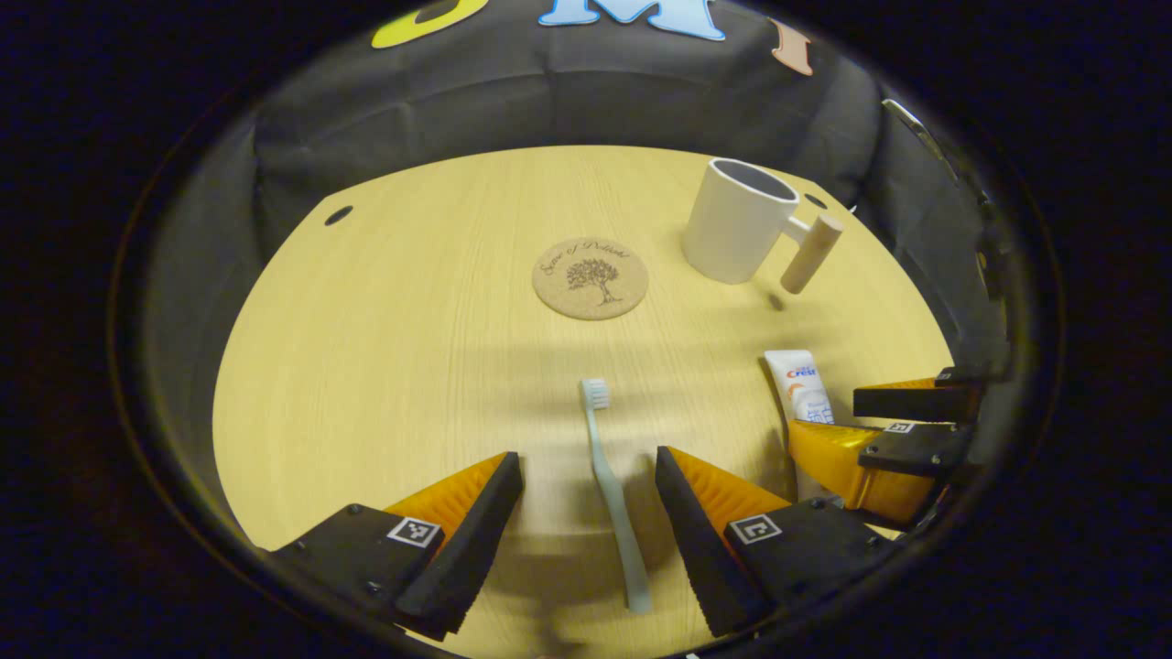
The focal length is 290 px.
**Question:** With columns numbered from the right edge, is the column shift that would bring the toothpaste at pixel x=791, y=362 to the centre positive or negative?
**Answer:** Positive.

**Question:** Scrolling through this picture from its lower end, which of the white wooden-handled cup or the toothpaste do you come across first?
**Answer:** The toothpaste.

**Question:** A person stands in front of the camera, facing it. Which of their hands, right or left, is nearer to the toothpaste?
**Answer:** Left.

